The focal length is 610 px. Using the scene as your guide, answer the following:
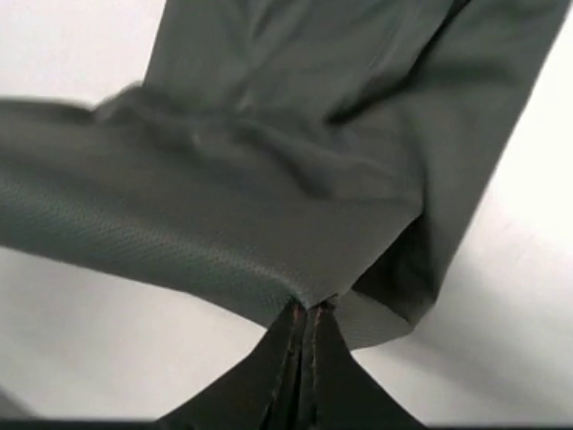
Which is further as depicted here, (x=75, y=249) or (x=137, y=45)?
(x=137, y=45)

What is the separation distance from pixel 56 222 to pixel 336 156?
0.159 meters

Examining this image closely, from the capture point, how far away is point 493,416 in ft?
0.917

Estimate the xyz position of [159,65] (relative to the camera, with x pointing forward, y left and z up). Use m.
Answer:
(0.376, 0.075, 0.088)

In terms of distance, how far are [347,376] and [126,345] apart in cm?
31.8

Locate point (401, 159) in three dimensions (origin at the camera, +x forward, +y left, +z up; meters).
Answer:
(0.298, -0.057, 0.027)

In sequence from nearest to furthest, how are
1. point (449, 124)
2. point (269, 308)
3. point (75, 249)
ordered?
point (269, 308) < point (75, 249) < point (449, 124)

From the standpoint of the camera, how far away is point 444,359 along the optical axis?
0.291 meters

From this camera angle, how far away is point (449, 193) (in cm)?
29.0

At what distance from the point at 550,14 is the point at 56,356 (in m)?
0.362

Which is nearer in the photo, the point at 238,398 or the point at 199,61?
the point at 238,398

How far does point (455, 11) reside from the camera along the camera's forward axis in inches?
11.45

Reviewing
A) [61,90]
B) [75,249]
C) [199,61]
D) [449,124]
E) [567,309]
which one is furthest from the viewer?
[61,90]

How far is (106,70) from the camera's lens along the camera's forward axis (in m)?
0.397

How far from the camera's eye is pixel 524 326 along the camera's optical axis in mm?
274

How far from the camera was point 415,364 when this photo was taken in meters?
0.298

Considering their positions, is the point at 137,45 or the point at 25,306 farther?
the point at 25,306

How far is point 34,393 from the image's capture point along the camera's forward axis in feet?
1.399

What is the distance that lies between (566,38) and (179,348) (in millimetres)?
268

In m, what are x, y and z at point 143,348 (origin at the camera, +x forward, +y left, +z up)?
(0.381, 0.088, -0.083)

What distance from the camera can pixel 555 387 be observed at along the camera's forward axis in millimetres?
267

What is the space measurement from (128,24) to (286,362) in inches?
13.16

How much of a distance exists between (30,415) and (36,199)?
0.300 m
